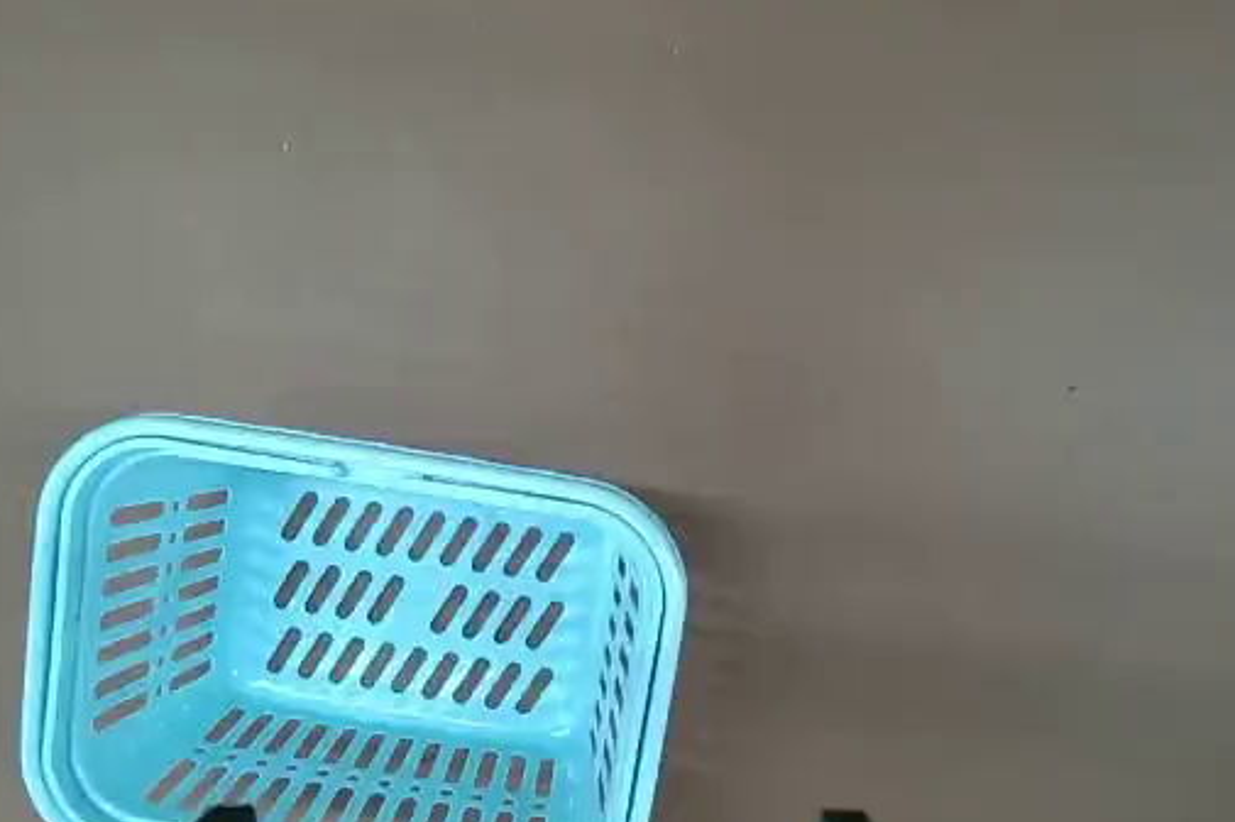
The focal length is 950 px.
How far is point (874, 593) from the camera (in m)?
0.638
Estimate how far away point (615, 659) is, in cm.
56.5
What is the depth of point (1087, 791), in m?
0.652
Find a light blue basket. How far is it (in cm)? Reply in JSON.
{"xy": [407, 651], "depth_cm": 65.0}
